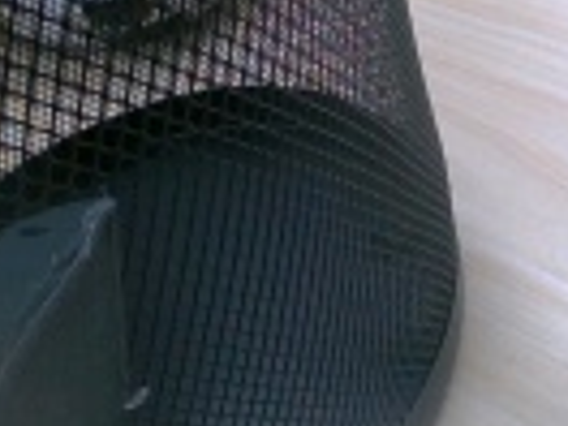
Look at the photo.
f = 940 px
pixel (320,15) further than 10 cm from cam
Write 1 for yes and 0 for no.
1

